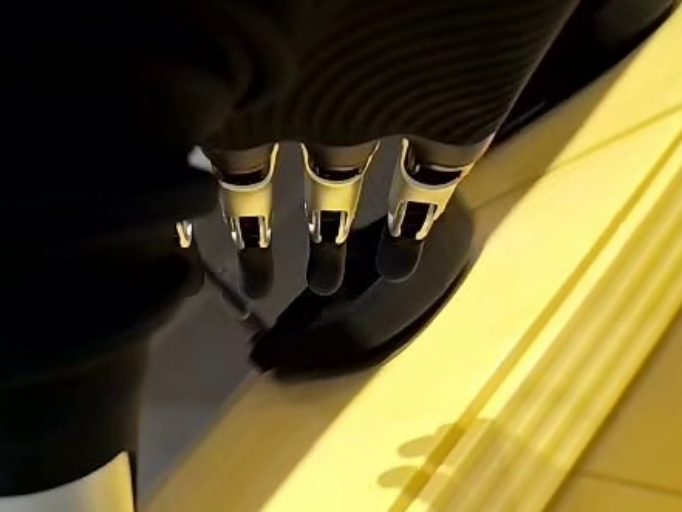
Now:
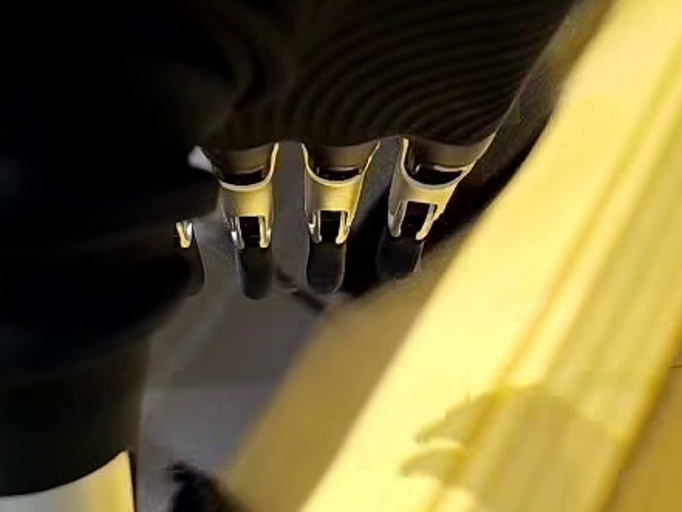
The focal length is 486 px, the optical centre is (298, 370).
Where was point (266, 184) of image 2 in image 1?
on the gripper
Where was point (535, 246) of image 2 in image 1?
[394, 451]
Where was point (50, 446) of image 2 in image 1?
on the gripper
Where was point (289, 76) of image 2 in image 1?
on the gripper
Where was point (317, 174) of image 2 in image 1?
on the gripper
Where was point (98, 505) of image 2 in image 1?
on the gripper
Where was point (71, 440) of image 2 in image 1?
on the gripper
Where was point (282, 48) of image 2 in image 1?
on the gripper
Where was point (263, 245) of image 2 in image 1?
on the gripper
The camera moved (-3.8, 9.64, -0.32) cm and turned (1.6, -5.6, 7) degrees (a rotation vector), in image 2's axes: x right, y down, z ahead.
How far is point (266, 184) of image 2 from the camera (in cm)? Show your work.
Same point in image 1: it moves with the camera, so can't triangulate
Depth ≈ 15.2 cm
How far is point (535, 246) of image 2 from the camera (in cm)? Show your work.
Same point in image 1: (394, 451)
Lens distortion: small
Without the rotation = (394, 451) rotated by (-1.6, 5.6, -7) degrees = (455, 452)
Disparity in y = 452 - 246 = 206 px
Pixels from centre = 452 - 370 = 82 px
Depth = (focal length · move down - pixels from centre · move ahead) / disparity = (486 · 9.64 - 82 · (-0.32)) / 206 = (4685.04 - (-26.24)) / 206 = 4711.28 / 206 = 22.9 cm
